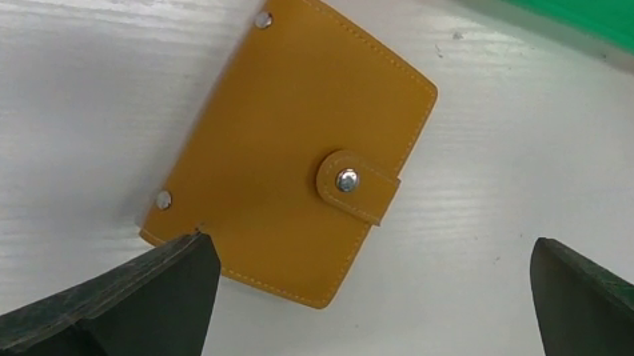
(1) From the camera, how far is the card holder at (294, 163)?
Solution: Approximately 21.5 centimetres.
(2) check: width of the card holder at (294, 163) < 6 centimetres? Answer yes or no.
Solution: no
